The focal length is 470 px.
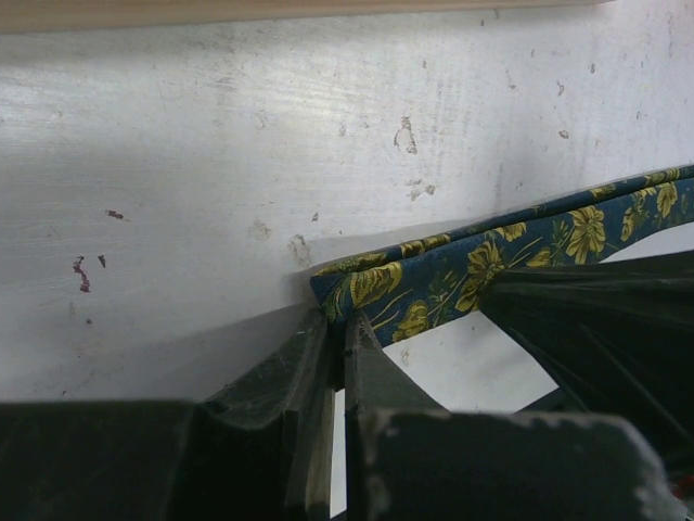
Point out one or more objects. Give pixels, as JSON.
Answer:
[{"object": "navy tie", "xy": [549, 232]}]

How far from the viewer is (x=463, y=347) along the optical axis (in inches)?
8.74

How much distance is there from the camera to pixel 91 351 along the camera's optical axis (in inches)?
4.59

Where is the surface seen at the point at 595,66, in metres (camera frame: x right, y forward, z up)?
(0.139, 0.259, 0.108)

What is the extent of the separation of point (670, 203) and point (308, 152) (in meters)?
0.301

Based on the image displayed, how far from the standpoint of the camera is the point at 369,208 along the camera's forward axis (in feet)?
0.551

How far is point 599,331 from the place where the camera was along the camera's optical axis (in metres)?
0.156

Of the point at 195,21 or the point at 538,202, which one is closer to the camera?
the point at 195,21

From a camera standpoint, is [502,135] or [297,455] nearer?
[297,455]

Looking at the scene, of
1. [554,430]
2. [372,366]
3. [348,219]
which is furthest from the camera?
[348,219]

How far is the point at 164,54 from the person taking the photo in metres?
0.116

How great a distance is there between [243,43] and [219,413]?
101 mm

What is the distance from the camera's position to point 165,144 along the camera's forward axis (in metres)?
0.120

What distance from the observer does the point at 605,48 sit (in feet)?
0.863

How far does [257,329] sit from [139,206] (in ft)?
0.167

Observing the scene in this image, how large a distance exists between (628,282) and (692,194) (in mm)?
274

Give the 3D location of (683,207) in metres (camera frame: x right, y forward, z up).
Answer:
(0.254, 0.346, 0.040)

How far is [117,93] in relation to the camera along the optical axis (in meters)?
0.111
